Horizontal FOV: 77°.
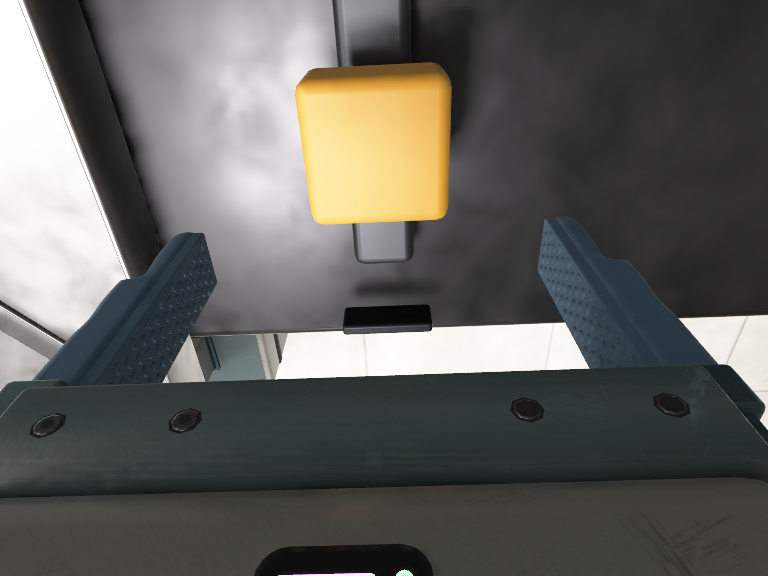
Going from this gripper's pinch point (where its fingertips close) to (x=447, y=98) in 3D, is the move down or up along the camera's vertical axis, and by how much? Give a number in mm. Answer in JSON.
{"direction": "up", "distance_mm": 89}

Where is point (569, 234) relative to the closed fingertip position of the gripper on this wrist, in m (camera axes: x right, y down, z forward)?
(0.058, -0.004, -0.019)

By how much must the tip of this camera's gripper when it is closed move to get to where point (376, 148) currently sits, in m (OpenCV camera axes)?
(-0.001, -0.066, 0.108)

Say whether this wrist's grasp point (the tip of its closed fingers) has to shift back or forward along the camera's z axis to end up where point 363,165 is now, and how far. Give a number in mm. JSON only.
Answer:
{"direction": "forward", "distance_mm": 113}

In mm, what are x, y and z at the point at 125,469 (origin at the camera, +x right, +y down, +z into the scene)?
(-35, 24, 65)

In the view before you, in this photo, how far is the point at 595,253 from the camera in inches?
5.29

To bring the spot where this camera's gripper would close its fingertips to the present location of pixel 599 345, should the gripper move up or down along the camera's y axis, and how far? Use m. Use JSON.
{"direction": "down", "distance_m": 0.026}

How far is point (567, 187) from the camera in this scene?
388 mm

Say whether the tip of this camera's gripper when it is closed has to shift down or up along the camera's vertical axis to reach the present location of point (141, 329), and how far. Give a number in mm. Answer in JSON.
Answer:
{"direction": "down", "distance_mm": 23}

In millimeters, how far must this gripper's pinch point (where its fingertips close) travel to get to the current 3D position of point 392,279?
272

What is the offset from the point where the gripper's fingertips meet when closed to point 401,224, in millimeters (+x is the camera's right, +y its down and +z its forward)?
(17, -36, 206)

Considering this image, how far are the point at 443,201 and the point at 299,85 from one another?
10.3 cm

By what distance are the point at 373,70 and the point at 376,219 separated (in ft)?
0.274

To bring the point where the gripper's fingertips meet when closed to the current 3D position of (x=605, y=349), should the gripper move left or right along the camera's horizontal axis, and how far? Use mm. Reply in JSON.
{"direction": "right", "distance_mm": 55}

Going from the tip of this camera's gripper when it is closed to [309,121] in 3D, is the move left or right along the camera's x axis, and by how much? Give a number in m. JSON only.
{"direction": "left", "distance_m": 0.037}

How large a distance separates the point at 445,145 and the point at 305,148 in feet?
0.259

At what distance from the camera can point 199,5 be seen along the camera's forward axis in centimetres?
32.0

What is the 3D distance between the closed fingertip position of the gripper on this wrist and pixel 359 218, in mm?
135

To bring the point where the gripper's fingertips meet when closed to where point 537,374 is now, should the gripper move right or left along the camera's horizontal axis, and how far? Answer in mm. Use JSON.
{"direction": "right", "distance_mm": 28}

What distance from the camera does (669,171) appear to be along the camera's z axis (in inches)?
15.02
